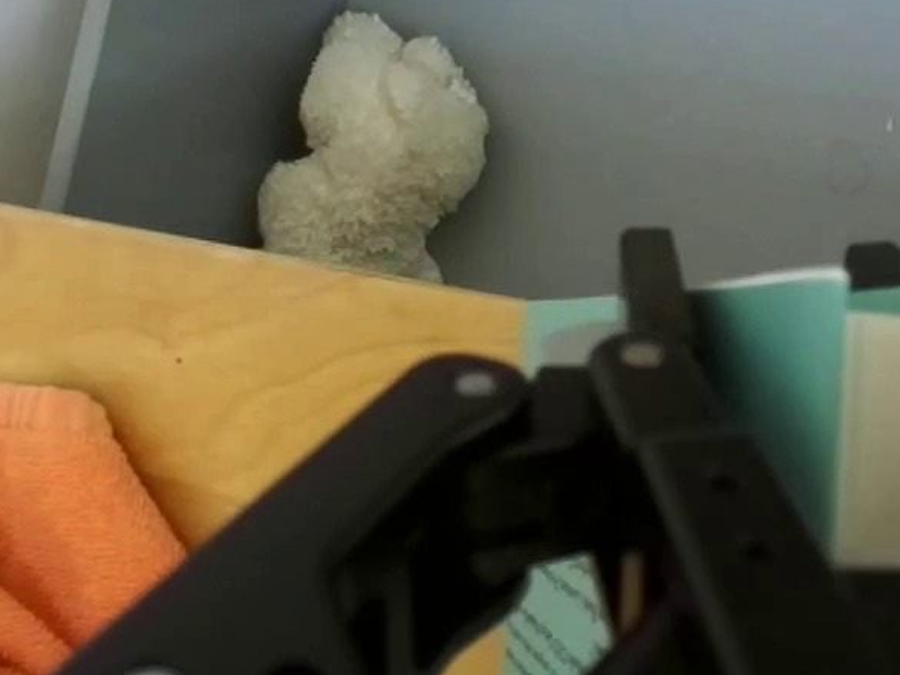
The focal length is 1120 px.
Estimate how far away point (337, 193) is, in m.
0.493
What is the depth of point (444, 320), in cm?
28.9
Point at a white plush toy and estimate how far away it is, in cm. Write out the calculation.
Position in the image: (358, 198)
Edge pixels: (304, 126), (470, 189)
Size in the image = √((470 - 304)² + (189 - 126)²) = 178 px
Actual size ≈ 8.1 cm
Distance = focal length · actual size / size in the image = 1120 · 8.1 / 178 = 51.0 cm
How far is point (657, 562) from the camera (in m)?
0.095
